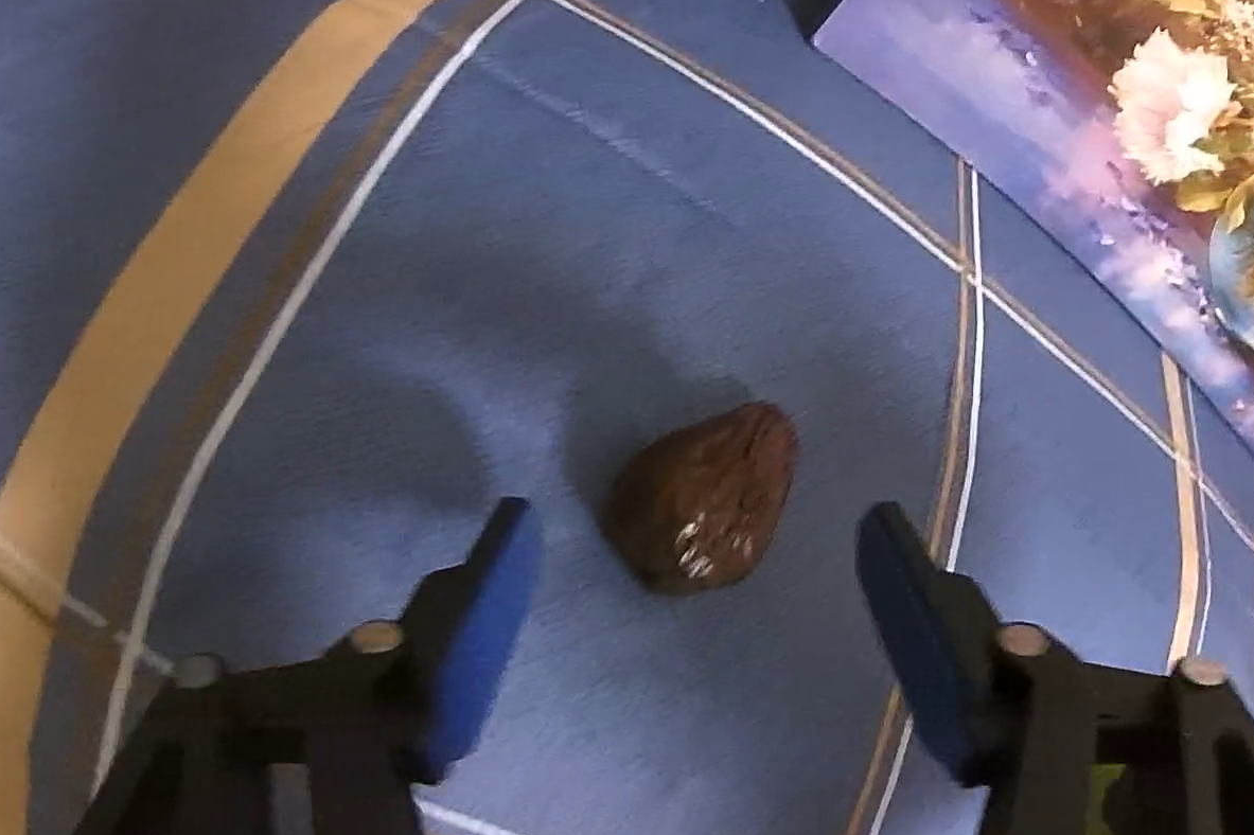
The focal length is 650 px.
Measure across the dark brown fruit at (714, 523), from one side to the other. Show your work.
Actual size ~ 3.5 cm
Edges: (679, 430), (736, 581)
Size in pixels = sqrt((736 - 679)**2 + (581 - 430)**2) = 161 px
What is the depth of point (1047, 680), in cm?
6.3
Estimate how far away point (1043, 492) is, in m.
0.22
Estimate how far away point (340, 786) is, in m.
0.05
